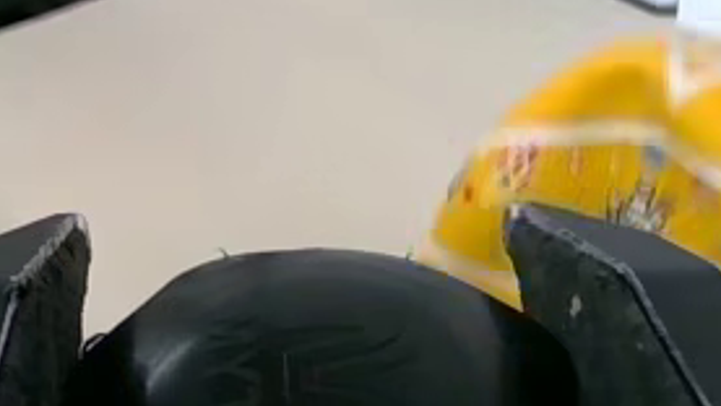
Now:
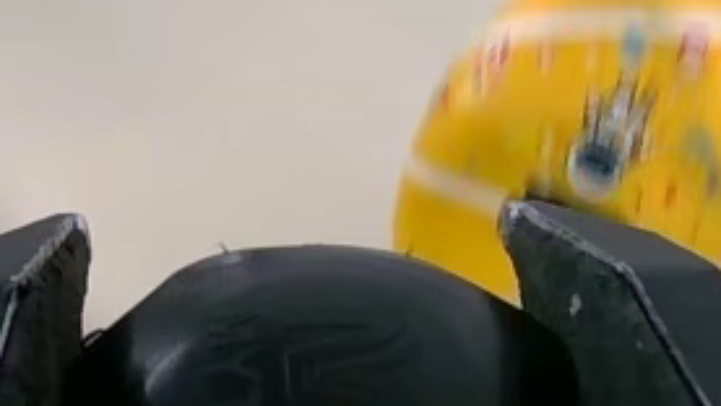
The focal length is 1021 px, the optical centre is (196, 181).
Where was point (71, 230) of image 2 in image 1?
on the gripper
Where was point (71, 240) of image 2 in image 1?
on the gripper
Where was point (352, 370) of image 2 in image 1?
on the gripper
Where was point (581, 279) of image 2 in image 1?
on the gripper
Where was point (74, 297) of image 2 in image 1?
on the gripper
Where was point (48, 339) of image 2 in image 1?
on the gripper
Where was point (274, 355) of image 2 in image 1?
on the gripper
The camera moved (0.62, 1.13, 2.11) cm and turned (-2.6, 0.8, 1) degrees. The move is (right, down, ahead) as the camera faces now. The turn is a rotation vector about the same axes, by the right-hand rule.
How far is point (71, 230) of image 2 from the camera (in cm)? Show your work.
In image 1: it moves with the camera, so can't triangulate
Depth ≈ 9.3 cm
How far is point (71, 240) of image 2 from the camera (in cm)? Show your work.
In image 1: it moves with the camera, so can't triangulate
Depth ≈ 9.3 cm
